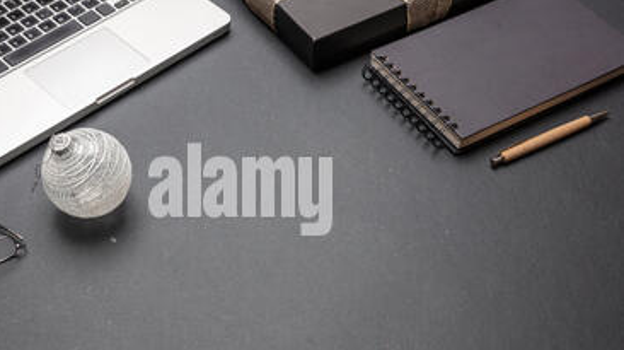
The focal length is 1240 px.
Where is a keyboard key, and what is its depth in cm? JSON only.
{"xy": [43, 43], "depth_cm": 125.5}
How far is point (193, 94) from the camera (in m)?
1.251
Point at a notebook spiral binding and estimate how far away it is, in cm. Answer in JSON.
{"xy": [403, 103], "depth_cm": 122.6}
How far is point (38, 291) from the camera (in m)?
1.125
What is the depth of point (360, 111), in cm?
123.3
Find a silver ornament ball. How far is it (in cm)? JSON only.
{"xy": [86, 173], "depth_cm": 111.3}
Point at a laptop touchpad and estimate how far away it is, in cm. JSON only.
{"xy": [87, 69], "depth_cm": 124.5}
